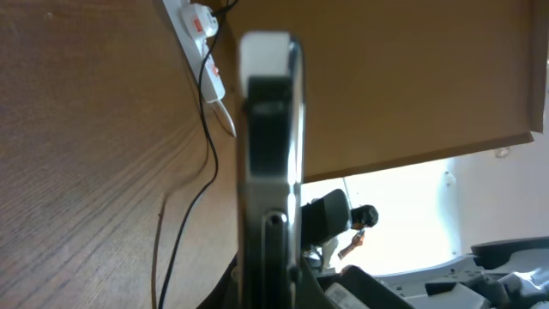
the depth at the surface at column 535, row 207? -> 2.294 meters
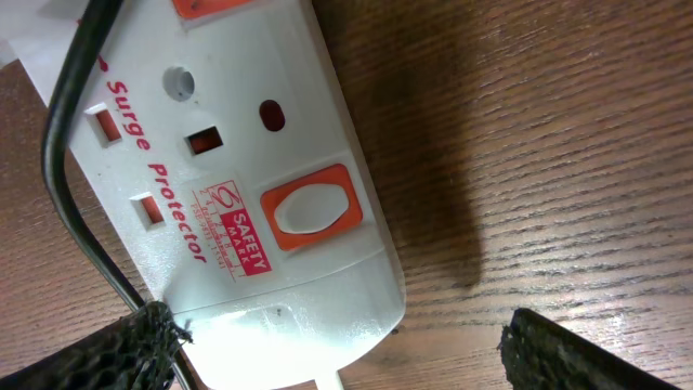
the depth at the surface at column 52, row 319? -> 0.137 meters
